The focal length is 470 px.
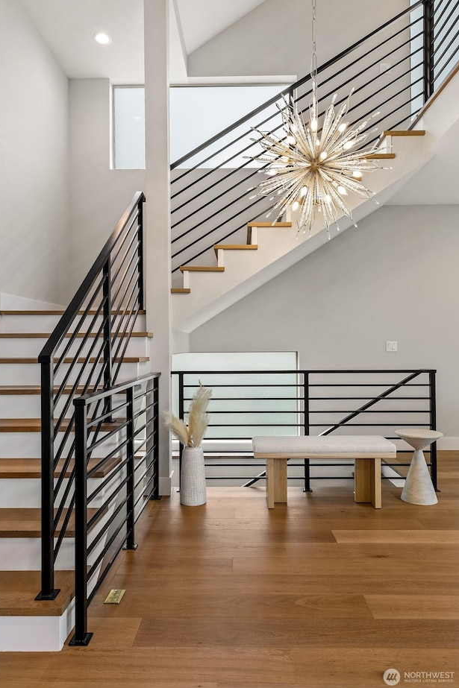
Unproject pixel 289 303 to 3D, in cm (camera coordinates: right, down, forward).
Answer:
(64, -43, 493)

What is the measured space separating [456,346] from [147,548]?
12.8 feet

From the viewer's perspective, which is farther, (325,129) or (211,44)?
(211,44)

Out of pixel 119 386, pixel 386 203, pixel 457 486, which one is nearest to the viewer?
pixel 119 386

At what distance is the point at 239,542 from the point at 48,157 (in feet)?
11.9

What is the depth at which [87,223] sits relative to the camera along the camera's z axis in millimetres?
4759

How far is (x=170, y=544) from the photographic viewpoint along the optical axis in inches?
97.4

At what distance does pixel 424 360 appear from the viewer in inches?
194

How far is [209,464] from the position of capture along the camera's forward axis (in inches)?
196

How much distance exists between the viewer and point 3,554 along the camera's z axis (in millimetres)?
1885

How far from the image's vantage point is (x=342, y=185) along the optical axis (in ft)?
9.11

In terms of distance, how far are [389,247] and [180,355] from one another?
8.20ft

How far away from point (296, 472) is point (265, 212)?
275 centimetres

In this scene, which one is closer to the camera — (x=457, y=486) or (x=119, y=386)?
(x=119, y=386)

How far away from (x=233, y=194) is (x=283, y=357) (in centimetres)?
179

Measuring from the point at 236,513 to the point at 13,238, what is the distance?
101 inches

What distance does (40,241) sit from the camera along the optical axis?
406 cm

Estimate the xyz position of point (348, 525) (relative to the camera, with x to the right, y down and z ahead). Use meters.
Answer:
(0.69, 1.06, 2.74)

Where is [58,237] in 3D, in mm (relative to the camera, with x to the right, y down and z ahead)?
(-1642, -1026, 4471)

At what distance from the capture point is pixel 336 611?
185 cm

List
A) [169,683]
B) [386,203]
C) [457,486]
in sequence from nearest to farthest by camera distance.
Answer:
1. [169,683]
2. [457,486]
3. [386,203]

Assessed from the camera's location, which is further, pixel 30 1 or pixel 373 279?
pixel 373 279

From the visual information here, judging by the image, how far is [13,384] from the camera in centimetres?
282
